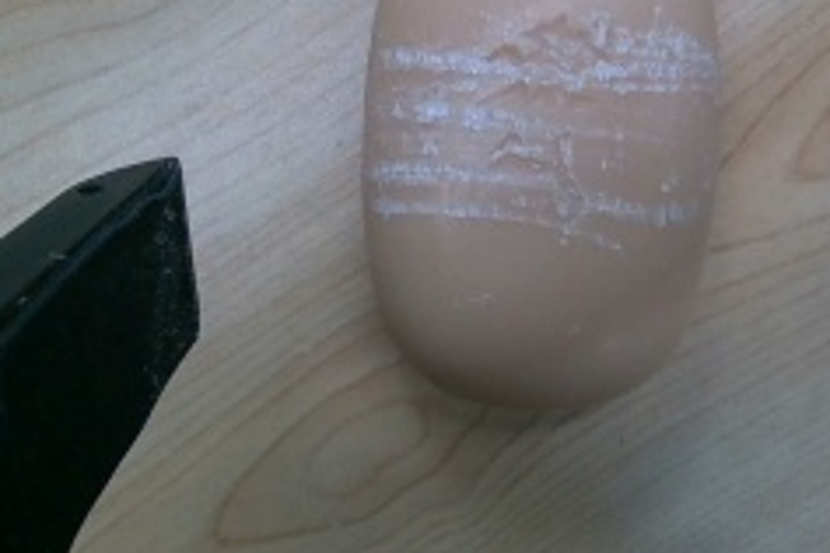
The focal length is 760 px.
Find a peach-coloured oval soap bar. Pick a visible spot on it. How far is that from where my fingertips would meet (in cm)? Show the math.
Where the fingertips would meet: at (544, 188), depth: about 11.2 cm
Peach-coloured oval soap bar: at (541, 124), depth: about 11.7 cm
Forward = object depth - fingertip depth = 11.7 - 11.2 = 0.5 cm
Right of the fingertips: about 0.0 cm
Down from the fingertips: about -1.0 cm
Total distance = sqrt(forward^2 + right^2 + down^2) = sqrt(0.5^2 + 0.0^2 + (-1.0)^2) = 1.1 cm
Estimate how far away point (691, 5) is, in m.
0.120
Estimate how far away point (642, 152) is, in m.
0.117
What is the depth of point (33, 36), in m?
0.146
